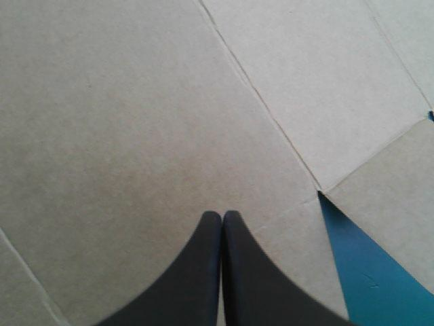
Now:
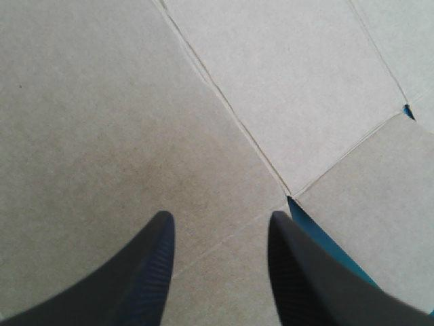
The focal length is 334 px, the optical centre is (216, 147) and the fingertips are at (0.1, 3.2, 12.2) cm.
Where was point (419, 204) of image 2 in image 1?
out of view
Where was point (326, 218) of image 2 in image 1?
[355, 210]
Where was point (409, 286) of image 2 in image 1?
out of view
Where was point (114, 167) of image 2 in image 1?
[161, 158]
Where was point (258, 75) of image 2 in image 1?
[292, 80]
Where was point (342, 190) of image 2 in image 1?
[371, 186]
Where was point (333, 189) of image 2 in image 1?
[362, 185]
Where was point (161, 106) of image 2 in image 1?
[205, 105]
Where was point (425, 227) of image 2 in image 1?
out of view
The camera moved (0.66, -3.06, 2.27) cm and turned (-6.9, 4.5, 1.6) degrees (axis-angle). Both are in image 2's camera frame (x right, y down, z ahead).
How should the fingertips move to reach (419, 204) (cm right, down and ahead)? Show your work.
Same point in image 1: out of view, so can't triangulate
Depth ≈ 19.0 cm
Right of the camera ≈ 11.4 cm
Down from the camera ≈ 3.2 cm
From the fingertips = (right, down, depth) − fingertips = (11.4, 3.2, 19.0) − (0.1, 3.2, 12.2) = (11.3, 0.0, 6.8) cm
Would the fingertips close on that exact spot? no
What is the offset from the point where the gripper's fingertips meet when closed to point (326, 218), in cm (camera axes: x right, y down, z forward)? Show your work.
Same point in image 1: (355, 210)
Lens distortion: small
With the camera's turn undone = (355, 210) rotated by (6.9, -4.5, -1.6) degrees = (324, 165)
Shift in y = 165 − 218 = -53 px
Pixels from centre = 165 − 147 = 18 px
Depth = (focal length × move down − pixels from centre × move ahead) ÷ shift = (334 × (-3.06) − 18 × 2.27) ÷ (-53) = (-1022.04 − 40.86) ÷ (-53) = -1062.9 ÷ (-53) = 20.1 cm
Right of the camera = (x − centre x) × depth ÷ focal length = (326 − 216) × 20.1 ÷ 334 = 6.6 cm
Down from the camera = (y − centre y) × depth ÷ focal length = (218 − 147) × 20.1 ÷ 334 = 4.3 cm
From the fingertips = (right, down, depth) − fingertips = (6.6, 4.3, 20.1) − (0.1, 3.2, 12.2) = (6.5, 1.1, 7.9) cm
Would the fingertips close on that exact spot? no
